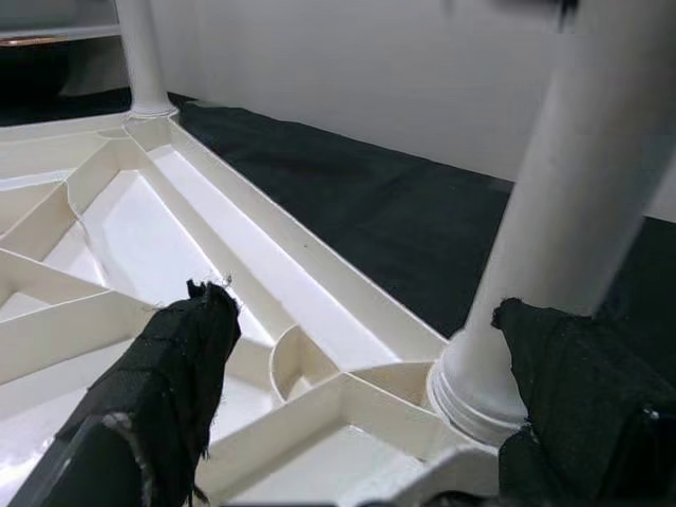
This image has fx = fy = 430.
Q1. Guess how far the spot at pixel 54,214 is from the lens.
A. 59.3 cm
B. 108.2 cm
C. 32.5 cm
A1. C.

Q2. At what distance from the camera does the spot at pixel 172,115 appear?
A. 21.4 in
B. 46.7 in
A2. A.

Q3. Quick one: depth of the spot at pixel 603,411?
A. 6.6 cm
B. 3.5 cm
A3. A.

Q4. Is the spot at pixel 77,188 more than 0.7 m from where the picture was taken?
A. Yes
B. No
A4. B.

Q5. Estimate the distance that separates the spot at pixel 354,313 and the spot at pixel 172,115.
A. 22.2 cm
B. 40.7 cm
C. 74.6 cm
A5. B.

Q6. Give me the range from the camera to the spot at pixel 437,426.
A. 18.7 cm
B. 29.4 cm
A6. A.

